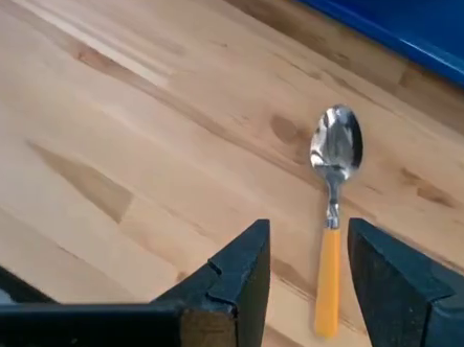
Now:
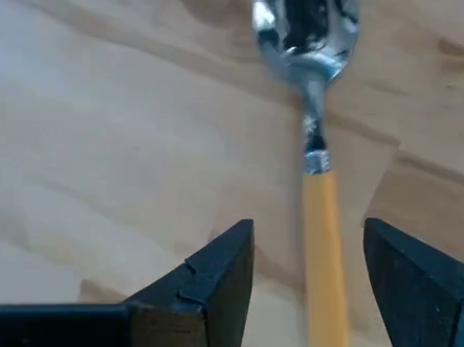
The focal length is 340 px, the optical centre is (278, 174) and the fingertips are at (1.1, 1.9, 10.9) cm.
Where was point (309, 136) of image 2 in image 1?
[330, 208]
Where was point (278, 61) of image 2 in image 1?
[319, 166]
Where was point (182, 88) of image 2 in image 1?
[263, 171]
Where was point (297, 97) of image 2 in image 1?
[326, 186]
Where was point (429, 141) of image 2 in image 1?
[392, 219]
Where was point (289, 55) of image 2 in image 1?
[325, 163]
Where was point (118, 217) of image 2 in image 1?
[210, 238]
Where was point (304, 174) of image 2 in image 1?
[324, 228]
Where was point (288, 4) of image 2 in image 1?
[327, 138]
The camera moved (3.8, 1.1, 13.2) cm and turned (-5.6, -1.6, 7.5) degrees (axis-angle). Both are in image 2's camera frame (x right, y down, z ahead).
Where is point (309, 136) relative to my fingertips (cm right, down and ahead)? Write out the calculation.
Match in image 1: (330, 208)
Lens distortion: small
Without the rotation = (330, 208) rotated by (5.6, 1.6, -7.5) degrees = (341, 167)
Disparity in x = 341 - 309 = 32 px
Pixels from centre = 341 - 278 = 63 px
Depth = (focal length * move right - pixels from centre * move ahead) / disparity = (340 * 3.8 - 63 * 13.2) / 32 = (1292 - 831.6) / 32 = 460.4 / 32 = 14.4 cm
Right of the camera = (x - centre x) * depth / focal length = (309 - 278) * 14.4 / 340 = 1.3 cm
Down from the camera = (y - centre y) * depth / focal length = (136 - 174) * 14.4 / 340 = -1.6 cm
Offset = (right, down, depth) - fingertips = (1.3, -1.6, 14.4) - (1.1, 1.9, 10.9) = (0.2, -3.5, 3.5) cm
Would closing now pinch that exact spot? no
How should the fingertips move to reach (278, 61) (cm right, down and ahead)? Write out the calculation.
Match in image 1: (319, 166)
Lens distortion: small
Without the rotation = (319, 166) rotated by (5.6, 1.6, -7.5) degrees = (325, 127)
Disparity in y = 127 - 61 = 66 px
Pixels from centre = 127 - 174 = -47 px
Depth = (focal length * move down - pixels from centre * move ahead) / disparity = (340 * 1.1 - (-47) * 13.2) / 66 = (374 - (-620.4)) / 66 = 994.4 / 66 = 15.1 cm
Right of the camera = (x - centre x) * depth / focal length = (278 - 278) * 15.1 / 340 = 0.0 cm
Down from the camera = (y - centre y) * depth / focal length = (61 - 174) * 15.1 / 340 = -5.0 cm
Offset = (right, down, depth) - fingertips = (0.0, -5.0, 15.1) - (1.1, 1.9, 10.9) = (-1.1, -6.9, 4.2) cm
Would closing now pinch that exact spot? no
